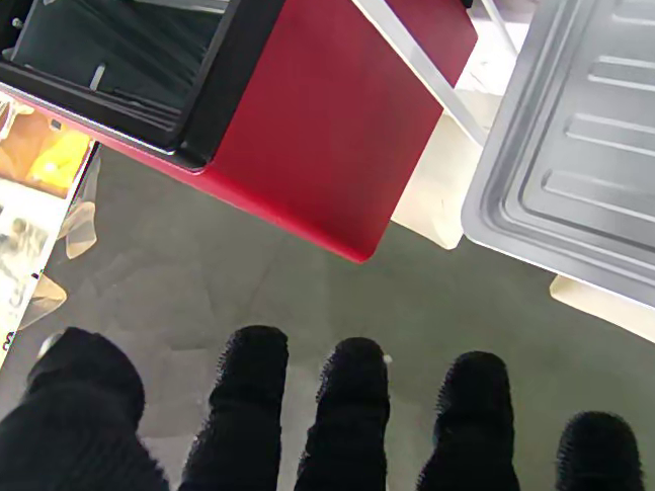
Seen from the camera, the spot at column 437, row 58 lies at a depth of 37.0 centimeters.
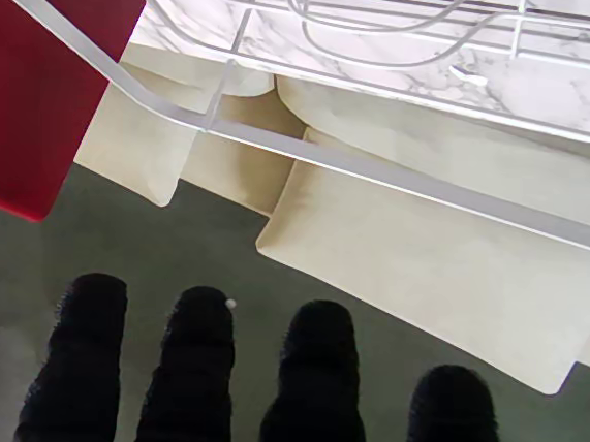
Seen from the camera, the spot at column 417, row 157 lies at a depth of 59.1 centimeters.
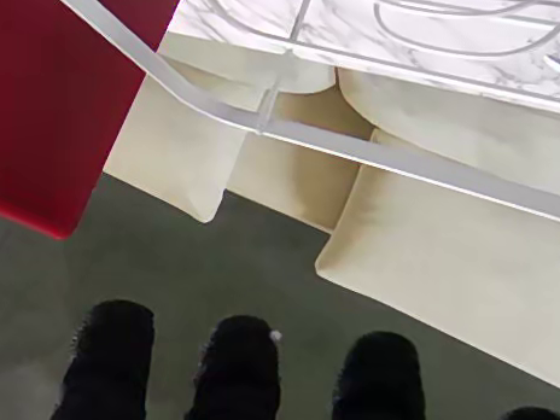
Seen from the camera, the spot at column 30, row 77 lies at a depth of 32.1 centimeters.
